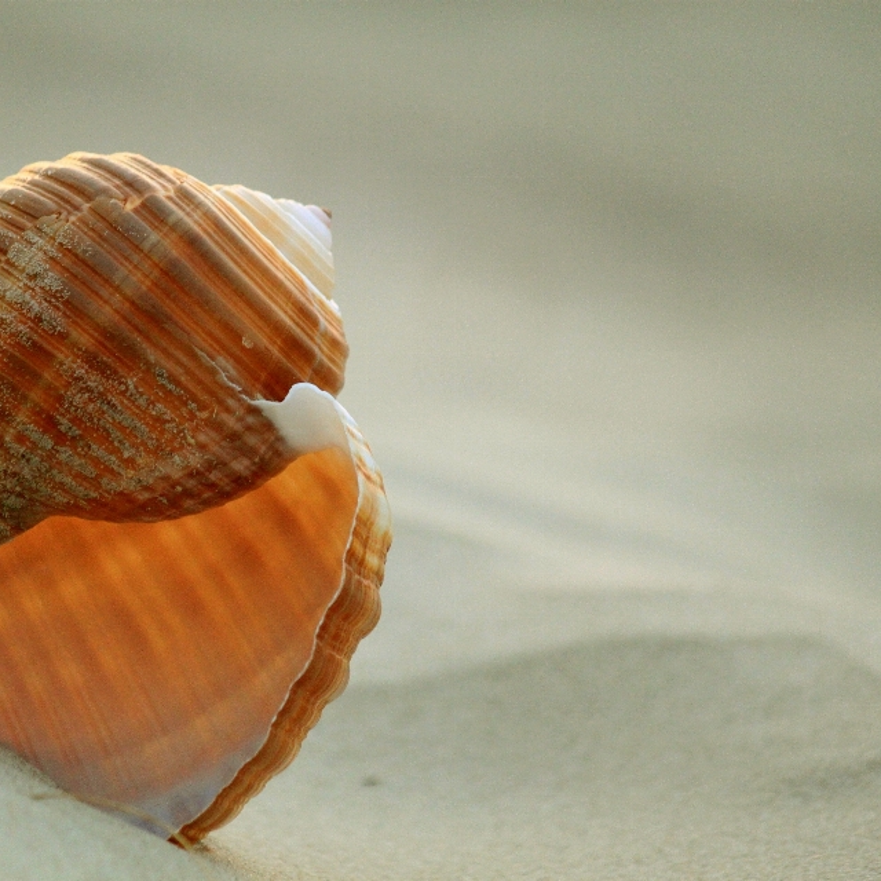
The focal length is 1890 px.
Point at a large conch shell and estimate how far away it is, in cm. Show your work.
Location: (99, 489)
Edges: (77, 153), (132, 814)
Span in pixels = √((132 − 77)² + (814 − 153)²) = 663 px
Real span ≈ 8.8 cm
Distance from the camera = focal length × real span / span in pixels = 1890 × 8.8 / 663 = 25.1 cm
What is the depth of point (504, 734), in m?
0.333
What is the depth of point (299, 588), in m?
0.270
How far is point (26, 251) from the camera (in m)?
0.244
